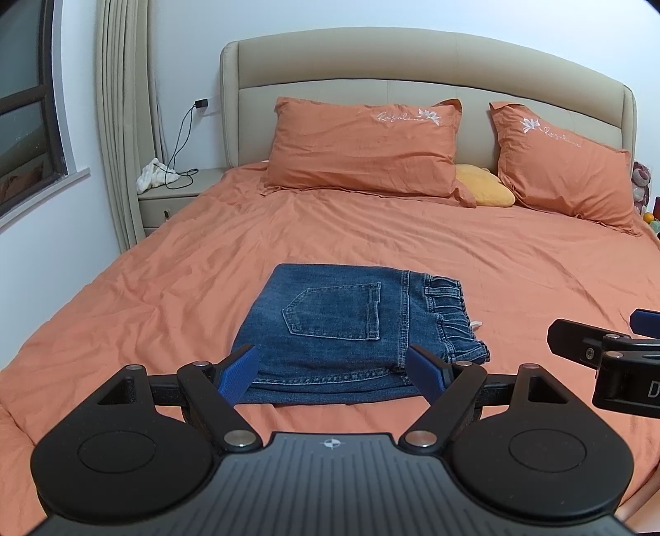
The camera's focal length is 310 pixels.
What is the depth value of the blue denim jeans at [351, 330]?
=> about 15.1 inches
How much distance separates the camera from the back pocket at [334, 309]?
=> about 17.1 inches
Could you estimate how far the orange bedsheet at [516, 267] is from the camera?
=> about 22.5 inches
